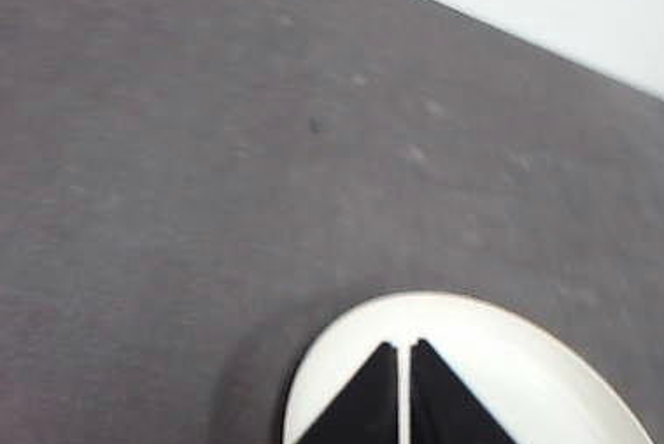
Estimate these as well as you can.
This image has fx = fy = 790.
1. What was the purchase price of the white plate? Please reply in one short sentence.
The price of the plate cannot be determined from the photo.
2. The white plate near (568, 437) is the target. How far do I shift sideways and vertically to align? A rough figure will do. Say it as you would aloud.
Eight centimetres right, twenty centimetres down.
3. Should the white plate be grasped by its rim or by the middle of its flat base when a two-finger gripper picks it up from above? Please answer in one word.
Rim
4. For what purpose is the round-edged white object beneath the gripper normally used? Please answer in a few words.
Holding or serving food
